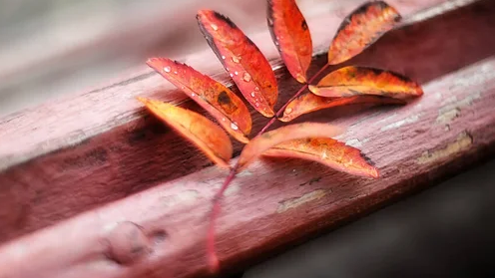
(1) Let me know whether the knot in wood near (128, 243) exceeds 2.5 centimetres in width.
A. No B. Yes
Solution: A
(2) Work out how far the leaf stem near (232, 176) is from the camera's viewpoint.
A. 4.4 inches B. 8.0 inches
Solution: B
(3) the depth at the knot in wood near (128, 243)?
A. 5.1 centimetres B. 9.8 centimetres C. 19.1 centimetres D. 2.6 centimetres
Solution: C
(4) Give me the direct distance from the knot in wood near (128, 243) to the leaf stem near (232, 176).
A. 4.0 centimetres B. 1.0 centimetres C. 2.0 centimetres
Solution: A
